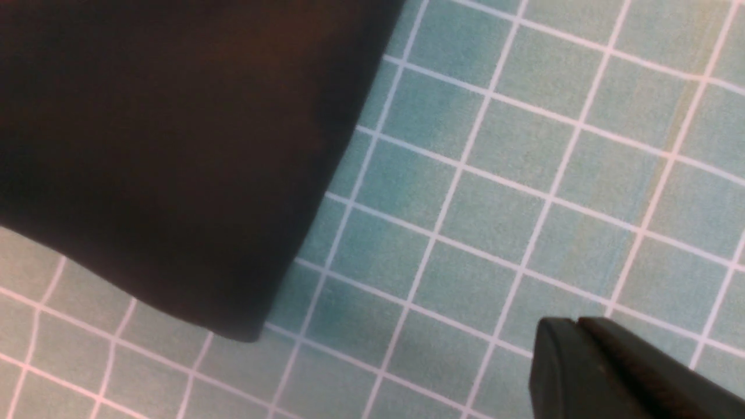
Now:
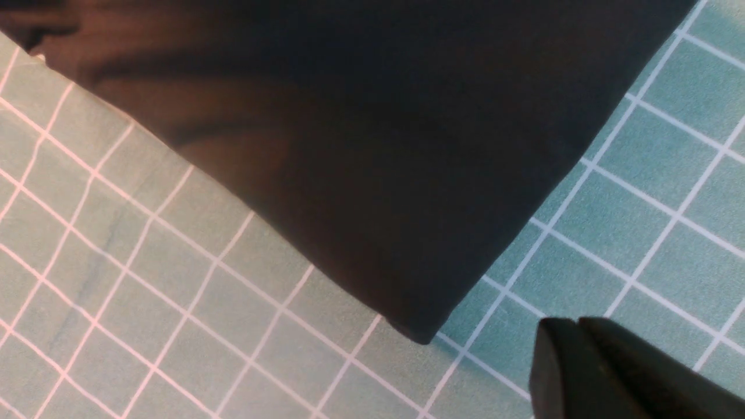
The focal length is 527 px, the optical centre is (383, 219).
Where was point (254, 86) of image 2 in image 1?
[27, 122]
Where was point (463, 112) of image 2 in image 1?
[238, 107]
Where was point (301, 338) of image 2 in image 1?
[142, 364]
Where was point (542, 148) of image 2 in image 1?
[320, 127]
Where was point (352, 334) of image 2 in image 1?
[191, 348]
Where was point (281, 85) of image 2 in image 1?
[54, 116]
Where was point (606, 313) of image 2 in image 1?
[419, 271]
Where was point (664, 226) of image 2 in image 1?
[452, 178]
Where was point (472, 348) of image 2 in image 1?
[308, 334]
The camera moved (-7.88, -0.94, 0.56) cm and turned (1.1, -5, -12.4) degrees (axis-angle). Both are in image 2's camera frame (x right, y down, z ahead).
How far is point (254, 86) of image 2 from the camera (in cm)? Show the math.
In image 1: (27, 122)
Lens distortion: small
With the camera's turn undone = (27, 122) rotated by (-1.1, 5, 12.4) degrees = (117, 72)
Parallax in x = 117 - 254 = -137 px
Pixels from centre = 117 - 383 = -266 px
Depth = (focal length · move right - pixels from centre · move ahead) / parallax = (527 · (-7.88) - (-266) · 0.56) / (-137) = (-4152.76 - (-148.96)) / (-137) = -4003.8 / (-137) = 29.2 cm
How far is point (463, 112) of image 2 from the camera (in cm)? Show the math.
In image 1: (238, 107)
Lens distortion: small
With the camera's turn undone = (238, 107) rotated by (-1.1, 5, 12.4) degrees = (312, 96)
Parallax in x = 312 - 463 = -151 px
Pixels from centre = 312 - 383 = -71 px
Depth = (focal length · move right - pixels from centre · move ahead) / parallax = (527 · (-7.88) - (-71) · 0.56) / (-151) = (-4152.76 - (-39.76)) / (-151) = -4113 / (-151) = 27.2 cm
